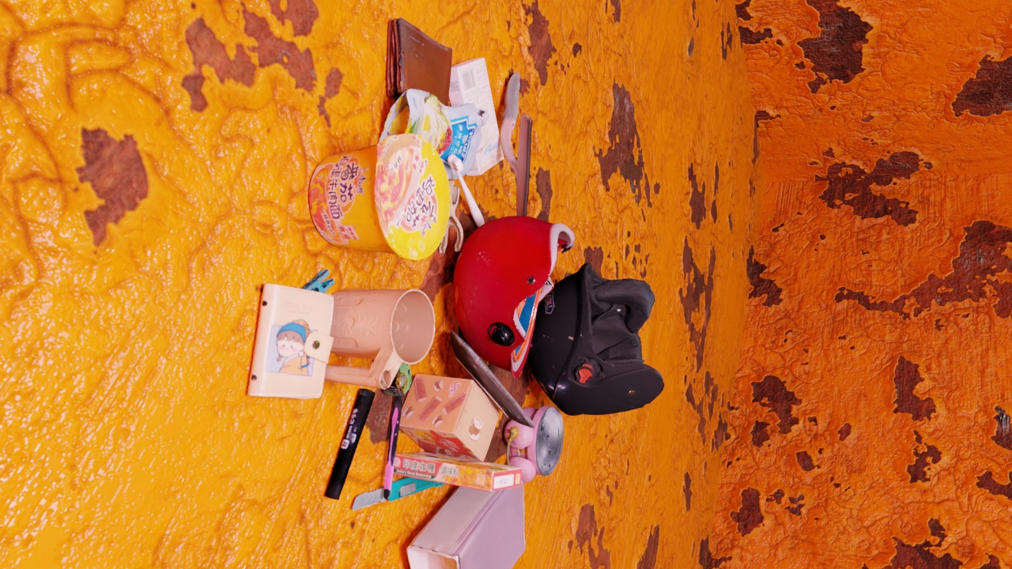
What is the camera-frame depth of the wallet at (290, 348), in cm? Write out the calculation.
Edges: (299, 288), (285, 398)
Physical size across the line of sight: about 11.6 cm
Size in pixels = sqrt((299 - 285)^2 + (398 - 288)^2) = 111 px
Focal length: about 730 px
Distance from the camera = focal length * physical size / size in pixels = 730 * 11.6 / 111 = 76.3 cm
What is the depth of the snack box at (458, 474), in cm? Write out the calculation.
Edges: (393, 461), (522, 482)
Physical size across the line of sight: about 16.7 cm
Size in pixels = sqrt((522 - 393)^2 + (482 - 461)^2) = 131 px
Distance from the camera = focal length * physical size / size in pixels = 730 * 16.7 / 131 = 93.1 cm
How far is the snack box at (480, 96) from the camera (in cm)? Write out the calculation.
Edges: (462, 61), (484, 172)
Physical size across the line of sight: about 16.7 cm
Size in pixels = sqrt((484 - 462)^2 + (172 - 61)^2) = 113 px
Distance from the camera = focal length * physical size / size in pixels = 730 * 16.7 / 113 = 107.9 cm
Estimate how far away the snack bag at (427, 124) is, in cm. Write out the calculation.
Edges: (386, 116), (478, 146)
Physical size across the line of sight: about 12.9 cm
Size in pixels = sqrt((478 - 386)^2 + (146 - 116)^2) = 97 px
Distance from the camera = focal length * physical size / size in pixels = 730 * 12.9 / 97 = 97.1 cm
